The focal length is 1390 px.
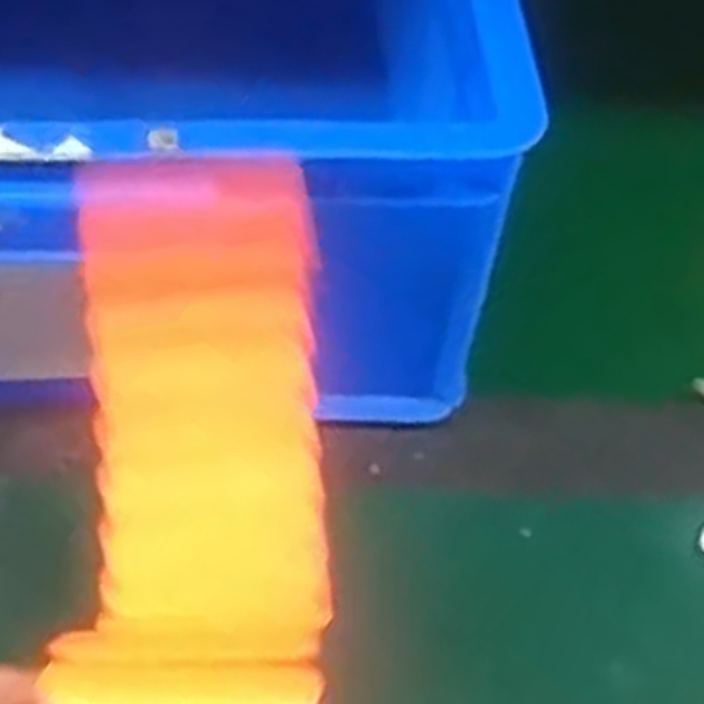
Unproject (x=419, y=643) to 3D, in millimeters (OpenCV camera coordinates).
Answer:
(21, 94, 474)

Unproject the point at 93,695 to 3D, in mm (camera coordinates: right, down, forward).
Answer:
(-60, 79, 326)

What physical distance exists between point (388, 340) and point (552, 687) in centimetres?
12.4

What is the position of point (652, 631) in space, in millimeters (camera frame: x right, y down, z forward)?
(97, 90, 484)

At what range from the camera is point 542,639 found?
48.0cm

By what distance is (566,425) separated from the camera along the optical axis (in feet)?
1.744

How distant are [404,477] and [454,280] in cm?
7.9

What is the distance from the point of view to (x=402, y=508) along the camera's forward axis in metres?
0.505

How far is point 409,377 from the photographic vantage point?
510mm

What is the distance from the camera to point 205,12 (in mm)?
780

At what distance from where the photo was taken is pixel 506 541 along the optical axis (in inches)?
19.76

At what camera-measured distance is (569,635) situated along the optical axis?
0.482 m

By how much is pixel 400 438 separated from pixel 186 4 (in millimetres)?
364

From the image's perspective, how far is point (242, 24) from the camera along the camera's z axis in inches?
30.71

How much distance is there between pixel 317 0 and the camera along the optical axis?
0.768m
